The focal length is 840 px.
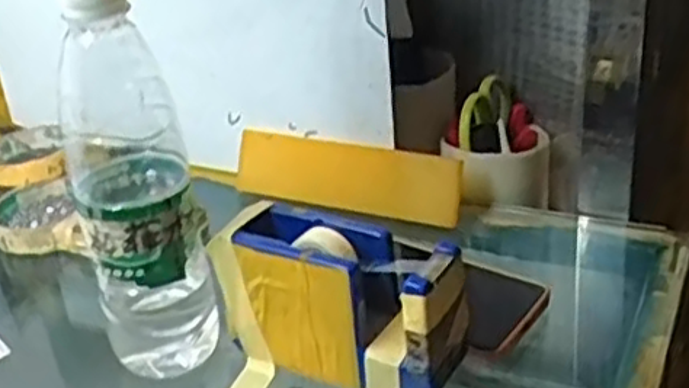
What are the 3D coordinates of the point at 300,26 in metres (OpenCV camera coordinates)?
(-0.032, -0.122, 0.616)

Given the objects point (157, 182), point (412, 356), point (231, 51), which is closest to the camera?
point (412, 356)

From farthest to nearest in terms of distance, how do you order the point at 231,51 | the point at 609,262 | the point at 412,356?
the point at 231,51, the point at 609,262, the point at 412,356

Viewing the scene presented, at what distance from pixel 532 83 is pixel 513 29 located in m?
0.048

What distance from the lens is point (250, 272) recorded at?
0.462 m

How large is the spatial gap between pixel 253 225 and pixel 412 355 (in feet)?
0.389

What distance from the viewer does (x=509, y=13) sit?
2.145 feet

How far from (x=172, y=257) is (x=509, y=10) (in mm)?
345

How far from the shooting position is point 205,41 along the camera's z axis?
669 millimetres

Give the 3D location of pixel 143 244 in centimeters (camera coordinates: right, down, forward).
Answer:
(-10.5, 2.7, 44.4)

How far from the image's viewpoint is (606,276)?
605 millimetres

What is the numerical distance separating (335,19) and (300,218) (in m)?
0.185

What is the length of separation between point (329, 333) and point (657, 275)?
0.223 m

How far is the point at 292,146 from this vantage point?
0.672 metres

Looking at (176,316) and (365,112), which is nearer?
(176,316)

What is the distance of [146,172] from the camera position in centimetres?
49.2

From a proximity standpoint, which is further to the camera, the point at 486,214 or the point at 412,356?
the point at 486,214

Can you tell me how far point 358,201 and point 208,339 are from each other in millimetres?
173

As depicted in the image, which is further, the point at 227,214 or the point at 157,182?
the point at 227,214

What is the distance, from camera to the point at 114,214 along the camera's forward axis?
1.431 ft

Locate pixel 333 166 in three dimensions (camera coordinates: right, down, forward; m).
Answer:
(-0.008, -0.021, 0.653)

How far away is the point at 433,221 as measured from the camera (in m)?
0.614

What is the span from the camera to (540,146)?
64.6 cm
